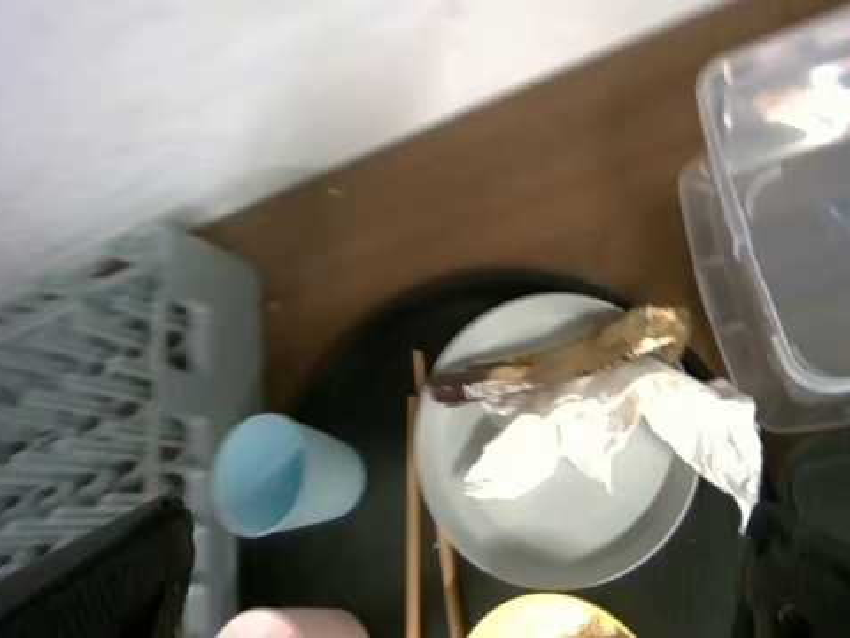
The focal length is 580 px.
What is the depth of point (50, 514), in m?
0.526
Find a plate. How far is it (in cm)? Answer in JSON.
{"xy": [562, 539], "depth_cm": 36.2}
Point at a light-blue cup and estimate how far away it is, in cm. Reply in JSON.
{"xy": [289, 458], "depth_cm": 40.7}
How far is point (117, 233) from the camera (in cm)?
59.7
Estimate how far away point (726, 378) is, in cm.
35.1
